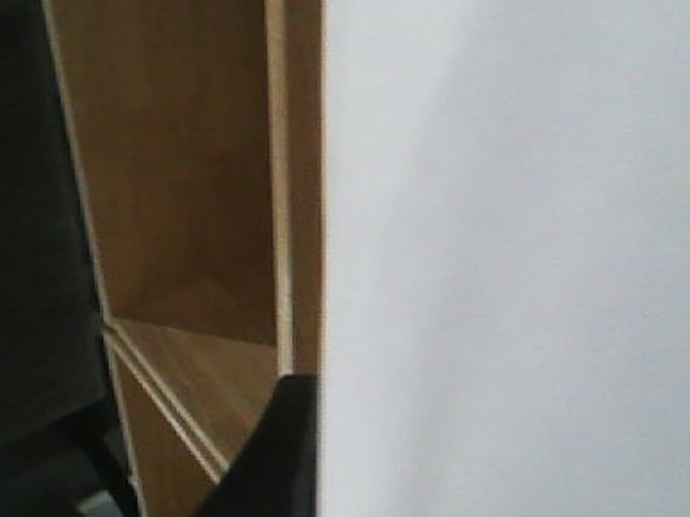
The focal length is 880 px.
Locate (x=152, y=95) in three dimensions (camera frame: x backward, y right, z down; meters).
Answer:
(-0.721, -0.158, -0.135)

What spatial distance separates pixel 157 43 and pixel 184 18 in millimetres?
31

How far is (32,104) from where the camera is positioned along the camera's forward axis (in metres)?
1.076

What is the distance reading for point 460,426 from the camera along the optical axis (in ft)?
0.337

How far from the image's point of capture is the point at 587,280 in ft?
0.301

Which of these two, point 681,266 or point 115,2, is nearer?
point 681,266

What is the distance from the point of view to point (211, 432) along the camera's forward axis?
0.701 meters

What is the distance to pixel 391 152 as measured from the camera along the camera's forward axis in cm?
10.8

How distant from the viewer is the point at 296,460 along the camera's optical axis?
97 mm

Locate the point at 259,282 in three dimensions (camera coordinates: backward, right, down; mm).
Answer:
(-825, -80, 22)

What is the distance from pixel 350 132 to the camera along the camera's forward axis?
0.113m

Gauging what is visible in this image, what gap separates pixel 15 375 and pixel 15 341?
0.169 ft

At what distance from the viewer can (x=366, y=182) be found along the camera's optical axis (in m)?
0.113

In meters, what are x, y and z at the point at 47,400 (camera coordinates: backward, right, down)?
(-1.233, -0.411, 0.196)

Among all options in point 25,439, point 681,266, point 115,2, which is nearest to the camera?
point 681,266

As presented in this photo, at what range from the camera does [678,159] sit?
8.1 cm

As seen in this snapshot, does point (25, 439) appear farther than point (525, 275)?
Yes

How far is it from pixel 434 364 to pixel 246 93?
69.4cm

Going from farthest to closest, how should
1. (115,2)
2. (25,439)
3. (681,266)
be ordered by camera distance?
1. (25,439)
2. (115,2)
3. (681,266)

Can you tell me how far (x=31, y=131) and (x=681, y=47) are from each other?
43.26 inches

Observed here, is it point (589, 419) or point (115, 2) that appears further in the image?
point (115, 2)

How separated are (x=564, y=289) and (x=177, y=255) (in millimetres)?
728
